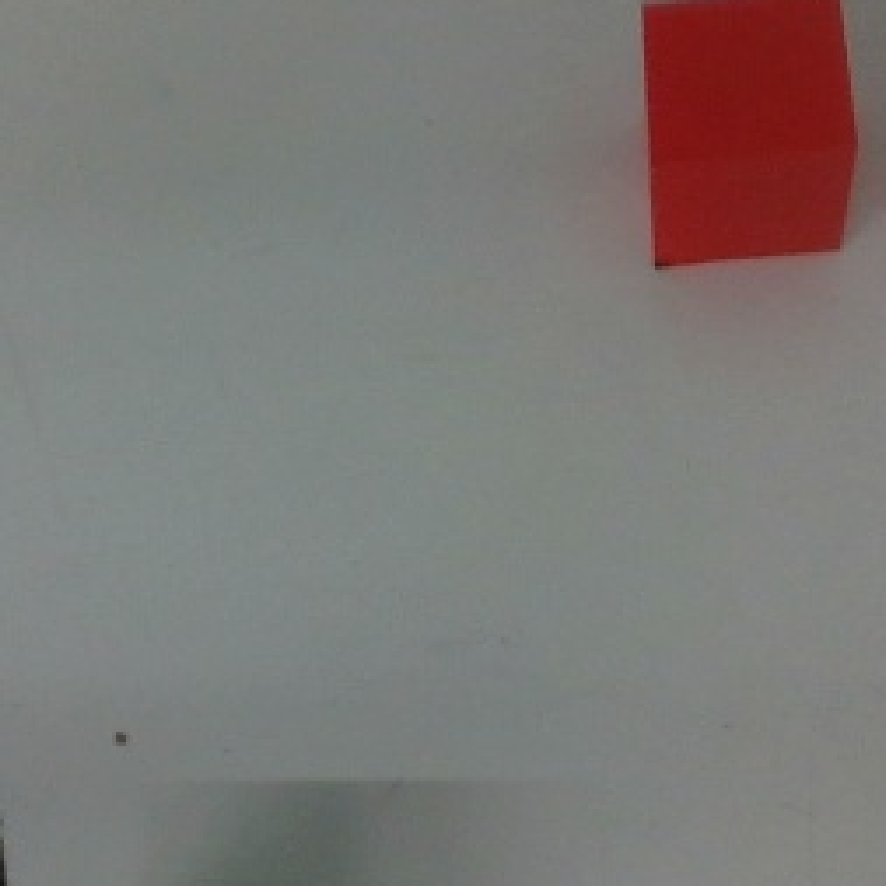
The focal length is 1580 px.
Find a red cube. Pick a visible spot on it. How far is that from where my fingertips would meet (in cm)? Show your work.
Where the fingertips would meet: at (481, 857), depth: about 11.9 cm
Red cube: at (747, 57), depth: about 40.1 cm
Forward = object depth - fingertip depth = 40.1 - 11.9 = 28.2 cm
Right of the fingertips: about 8.3 cm
Down from the fingertips: about -12.7 cm
Straight-line distance = sqrt(forward^2 + right^2 + down^2) = sqrt(28.2^2 + 8.3^2 + (-12.7)^2) = 32.0 cm
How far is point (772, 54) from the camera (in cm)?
40.0
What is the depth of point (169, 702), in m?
0.41
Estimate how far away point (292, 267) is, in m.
0.46
